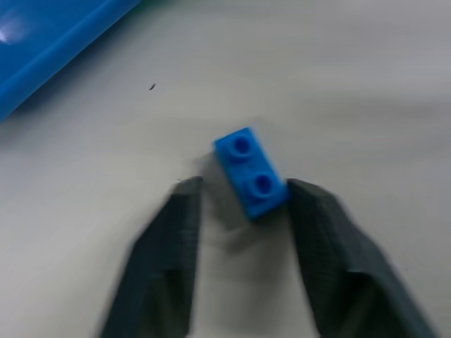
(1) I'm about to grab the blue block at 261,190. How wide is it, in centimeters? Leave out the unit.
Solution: 1.5
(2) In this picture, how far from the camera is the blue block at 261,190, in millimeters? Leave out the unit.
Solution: 98
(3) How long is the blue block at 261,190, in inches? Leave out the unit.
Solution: 1.2
